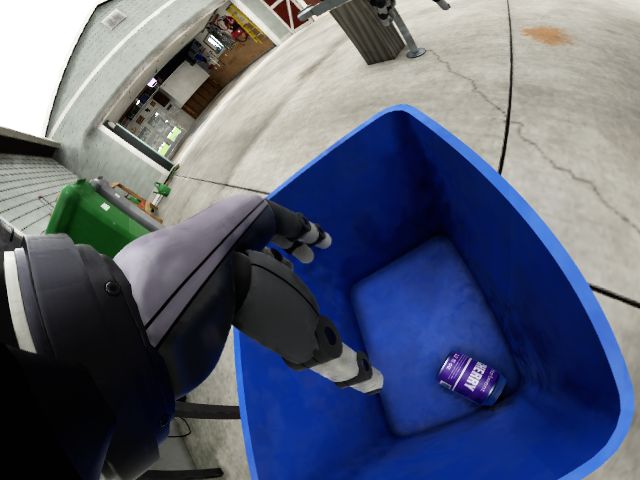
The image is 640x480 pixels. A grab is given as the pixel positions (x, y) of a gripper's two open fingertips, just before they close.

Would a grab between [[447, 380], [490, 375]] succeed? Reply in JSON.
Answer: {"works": false, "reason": "too_narrow"}

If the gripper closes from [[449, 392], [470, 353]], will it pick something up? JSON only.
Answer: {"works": true}

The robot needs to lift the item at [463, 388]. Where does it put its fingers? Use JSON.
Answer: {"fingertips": [[458, 400], [483, 357]]}

